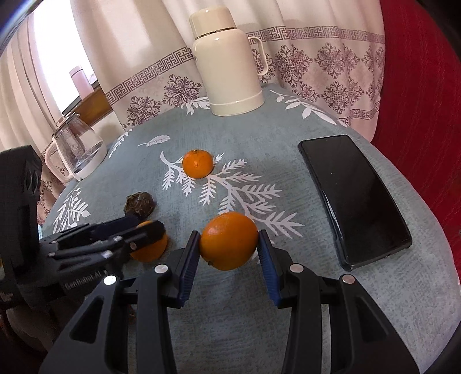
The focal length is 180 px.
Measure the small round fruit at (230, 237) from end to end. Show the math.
True size ≈ 3.9 cm
Edge pixels: (214, 267), (243, 214)
Size in pixels = √((243 - 214)² + (267 - 214)²) = 60 px
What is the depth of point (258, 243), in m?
0.11
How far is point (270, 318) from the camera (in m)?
0.10
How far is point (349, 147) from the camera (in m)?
0.18
